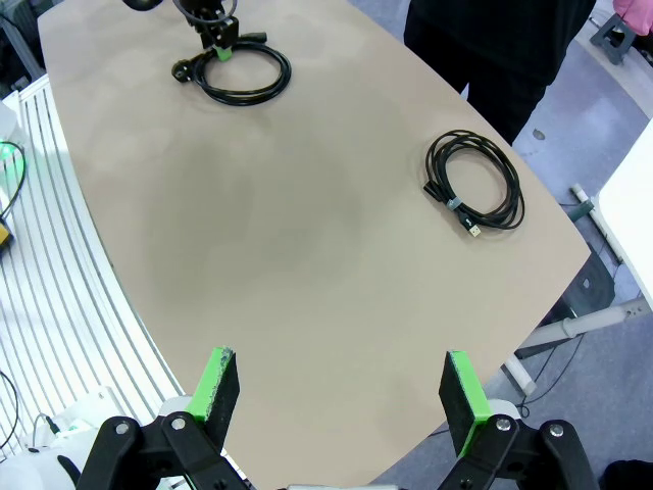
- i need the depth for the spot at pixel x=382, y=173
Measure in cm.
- 49.9 cm.
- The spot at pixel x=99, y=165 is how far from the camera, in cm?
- 46.1 cm.
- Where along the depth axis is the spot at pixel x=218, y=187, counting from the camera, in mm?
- 468 mm.
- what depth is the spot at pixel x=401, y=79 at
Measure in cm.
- 56.6 cm.
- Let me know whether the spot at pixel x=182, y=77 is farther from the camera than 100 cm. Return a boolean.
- False
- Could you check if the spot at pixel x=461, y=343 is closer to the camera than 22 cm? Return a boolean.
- False
